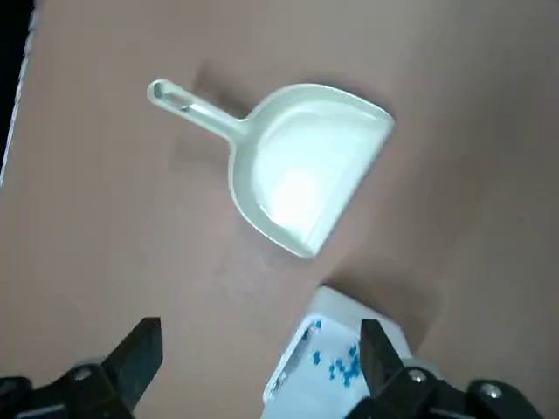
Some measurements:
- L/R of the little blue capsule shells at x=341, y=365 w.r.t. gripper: right
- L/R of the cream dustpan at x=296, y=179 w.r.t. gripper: right
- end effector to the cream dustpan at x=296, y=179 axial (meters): 0.36
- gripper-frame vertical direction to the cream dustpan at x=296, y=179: up
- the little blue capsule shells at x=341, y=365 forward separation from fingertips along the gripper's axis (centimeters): 34
